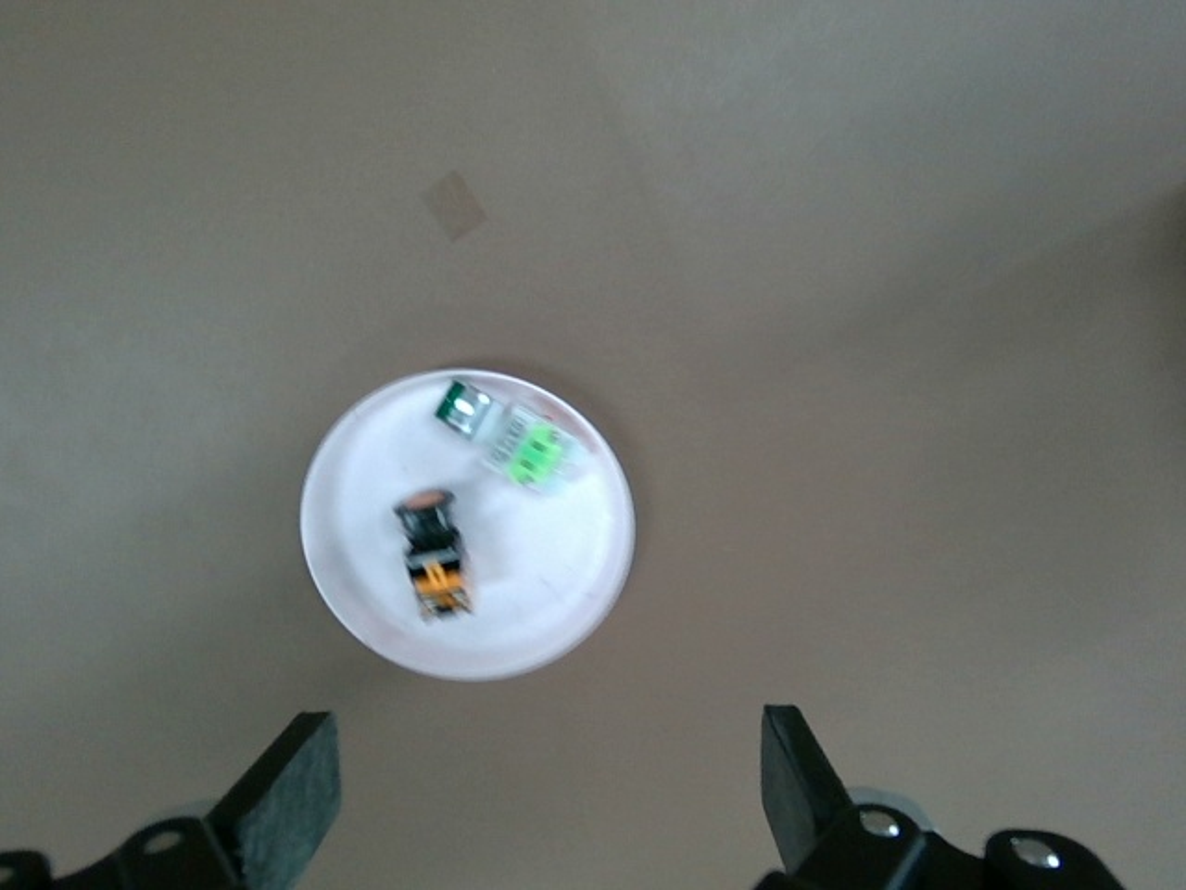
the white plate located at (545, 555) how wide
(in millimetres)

187

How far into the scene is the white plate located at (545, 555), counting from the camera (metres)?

0.432

